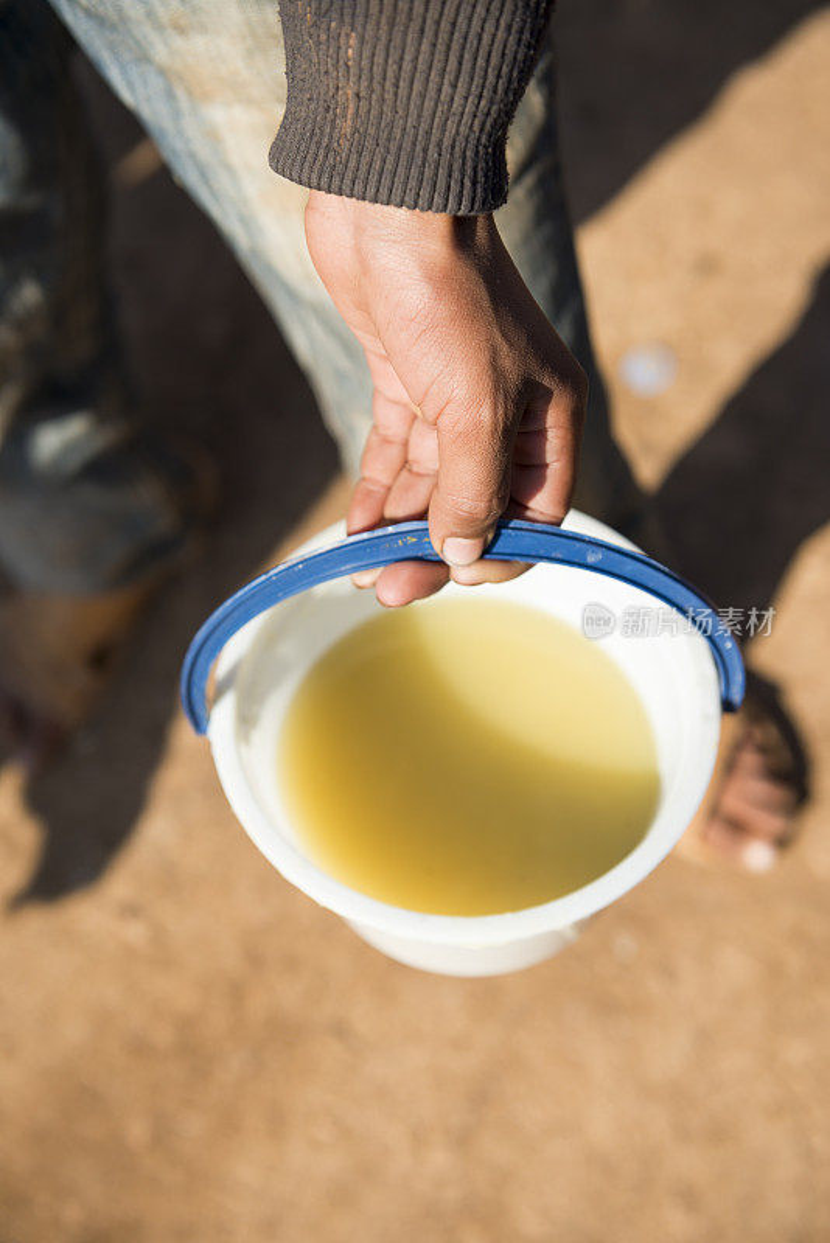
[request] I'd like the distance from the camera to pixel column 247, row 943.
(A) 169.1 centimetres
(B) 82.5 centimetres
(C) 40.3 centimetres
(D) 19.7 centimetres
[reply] (B)
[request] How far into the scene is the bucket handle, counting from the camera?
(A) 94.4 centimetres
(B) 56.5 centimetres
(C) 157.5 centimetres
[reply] (B)
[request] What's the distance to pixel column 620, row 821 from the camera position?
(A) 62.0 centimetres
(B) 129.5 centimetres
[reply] (A)
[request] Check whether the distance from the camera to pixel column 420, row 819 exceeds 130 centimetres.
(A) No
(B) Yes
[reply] (A)
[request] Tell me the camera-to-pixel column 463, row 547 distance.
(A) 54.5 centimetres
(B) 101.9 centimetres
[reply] (A)
